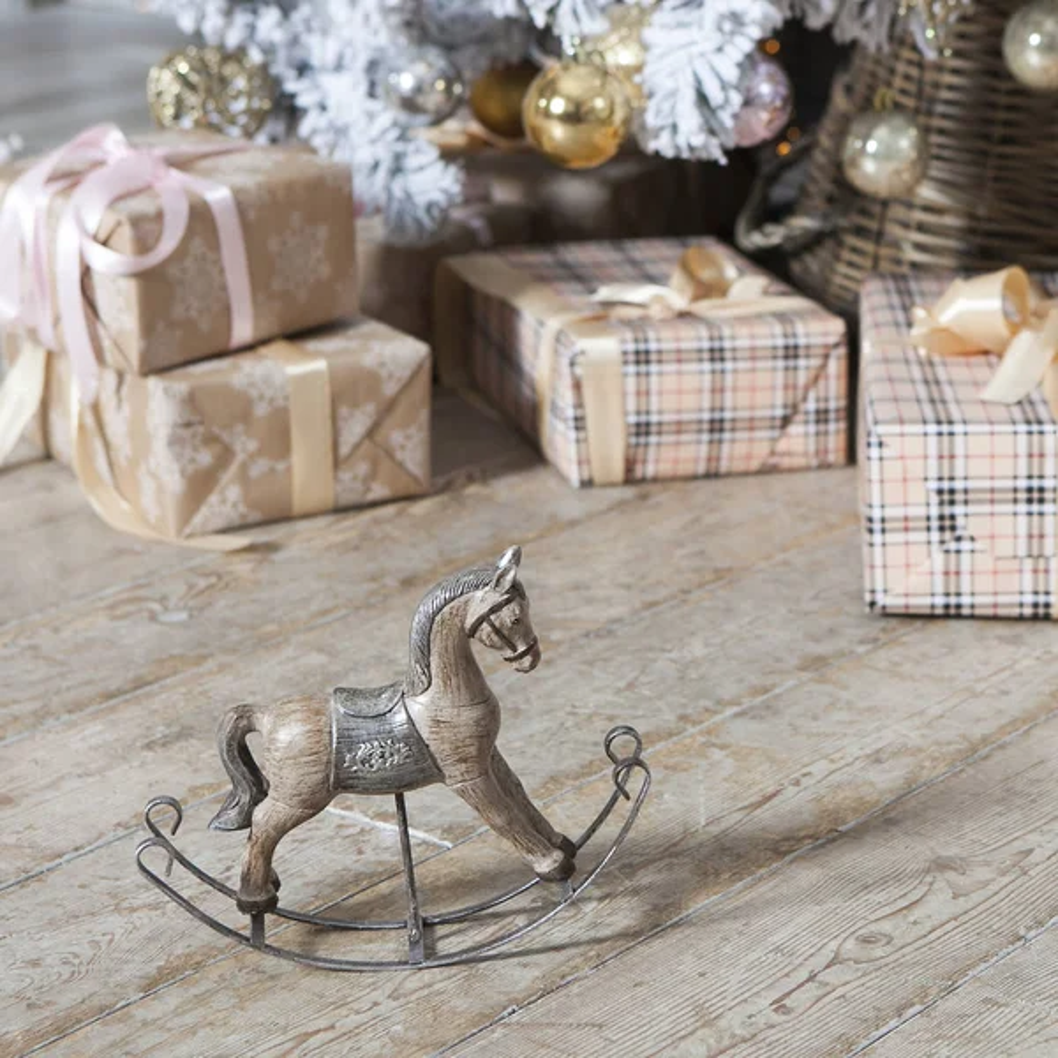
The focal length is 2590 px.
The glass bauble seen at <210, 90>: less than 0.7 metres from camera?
no

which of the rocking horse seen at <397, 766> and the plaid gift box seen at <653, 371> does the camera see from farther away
plaid gift box

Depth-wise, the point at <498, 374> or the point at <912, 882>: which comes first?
point at <912, 882>

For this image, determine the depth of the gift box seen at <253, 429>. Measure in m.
1.43

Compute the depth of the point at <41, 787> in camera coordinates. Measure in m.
1.21

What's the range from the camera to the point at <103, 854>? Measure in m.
1.16

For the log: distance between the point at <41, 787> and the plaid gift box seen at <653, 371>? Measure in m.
0.45

